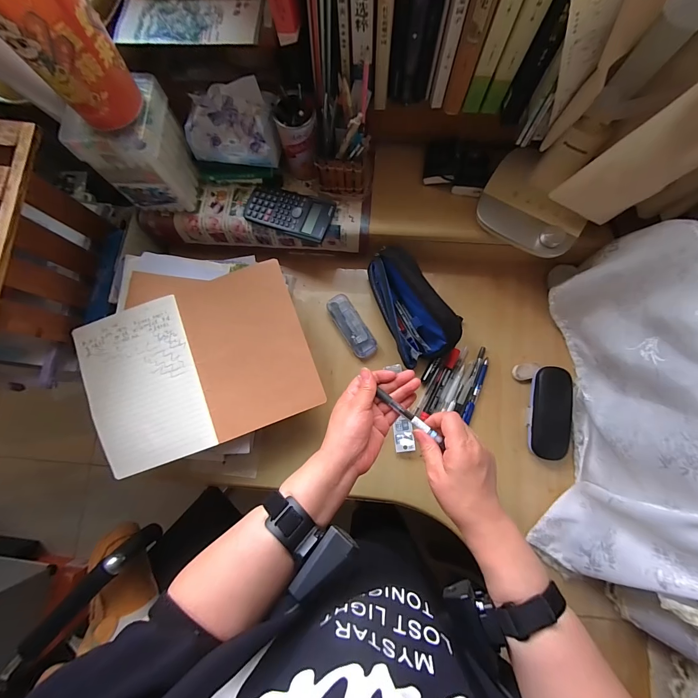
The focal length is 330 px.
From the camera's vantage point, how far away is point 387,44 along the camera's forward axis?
1.357 feet

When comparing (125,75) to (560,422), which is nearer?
(125,75)

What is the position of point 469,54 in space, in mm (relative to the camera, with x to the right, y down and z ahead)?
(152, -371, 413)

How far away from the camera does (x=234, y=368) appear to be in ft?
1.733

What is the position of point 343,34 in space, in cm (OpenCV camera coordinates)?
(-0.7, -39.9, 41.6)

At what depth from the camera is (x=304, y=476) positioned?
13.98 inches

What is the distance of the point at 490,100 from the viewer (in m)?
0.479

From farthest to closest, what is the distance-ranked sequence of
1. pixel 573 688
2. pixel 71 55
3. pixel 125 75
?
pixel 125 75 → pixel 71 55 → pixel 573 688

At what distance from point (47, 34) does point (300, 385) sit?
0.486 m

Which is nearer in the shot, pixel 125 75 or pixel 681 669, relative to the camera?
pixel 125 75

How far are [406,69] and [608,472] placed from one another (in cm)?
68.6

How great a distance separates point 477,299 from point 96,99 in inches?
25.22

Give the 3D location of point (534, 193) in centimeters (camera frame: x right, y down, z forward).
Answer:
(30.6, -25.6, 54.1)

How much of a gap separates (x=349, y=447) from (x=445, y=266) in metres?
0.437

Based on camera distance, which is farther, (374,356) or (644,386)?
(374,356)

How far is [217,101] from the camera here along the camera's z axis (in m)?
0.483

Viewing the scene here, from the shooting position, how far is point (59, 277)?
0.536 m

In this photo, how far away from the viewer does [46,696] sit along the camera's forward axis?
0.679 feet

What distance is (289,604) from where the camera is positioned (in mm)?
311

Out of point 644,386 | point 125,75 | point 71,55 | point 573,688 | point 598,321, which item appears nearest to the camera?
point 573,688

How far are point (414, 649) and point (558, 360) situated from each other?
1.680 ft

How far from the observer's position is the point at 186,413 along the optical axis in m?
0.515

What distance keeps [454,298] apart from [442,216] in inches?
6.30
